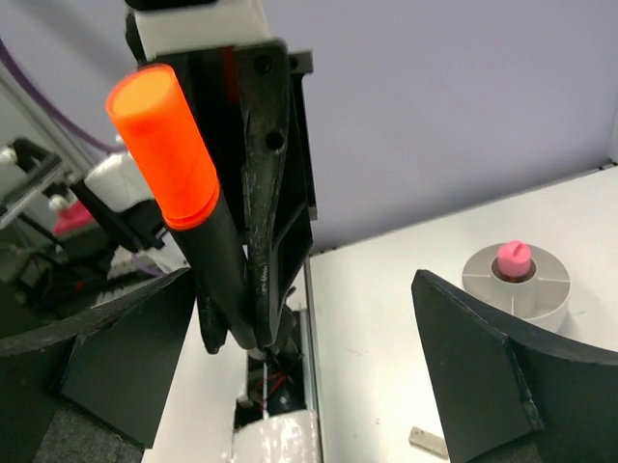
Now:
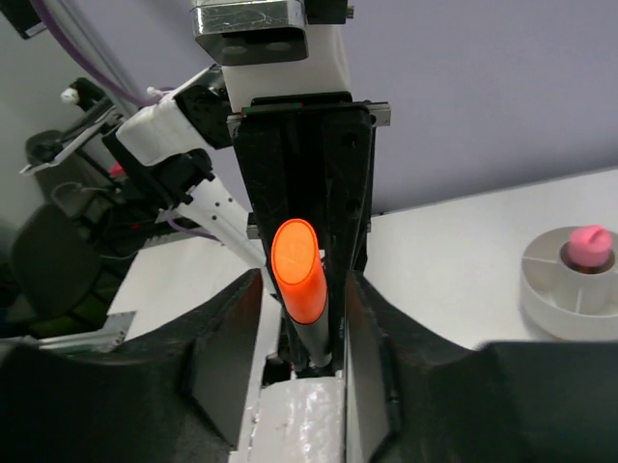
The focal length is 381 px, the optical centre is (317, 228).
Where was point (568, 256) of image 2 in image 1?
[498, 269]
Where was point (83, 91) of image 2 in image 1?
[22, 150]
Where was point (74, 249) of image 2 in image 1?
[11, 316]
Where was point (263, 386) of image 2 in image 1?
[235, 430]
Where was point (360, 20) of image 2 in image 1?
hidden
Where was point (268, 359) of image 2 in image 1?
[239, 402]
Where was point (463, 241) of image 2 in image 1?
[411, 266]
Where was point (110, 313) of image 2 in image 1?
hidden
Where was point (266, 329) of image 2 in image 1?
[234, 372]
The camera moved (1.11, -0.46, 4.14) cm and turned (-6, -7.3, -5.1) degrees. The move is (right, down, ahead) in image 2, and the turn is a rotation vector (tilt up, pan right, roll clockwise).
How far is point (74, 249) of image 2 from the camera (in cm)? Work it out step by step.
Same point in image 1: (11, 316)
Lens distortion: small
With the camera's turn undone = (11, 316) rotated by (6, 7.3, 5.1) degrees = (83, 247)
Shift in x = 83 − 74 = 9 px, too small to triangulate
Depth by eye ≈ 167.6 cm
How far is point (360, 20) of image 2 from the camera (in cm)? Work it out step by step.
Same point in image 1: hidden, so can't triangulate
Depth by eye ≈ 57.9 cm
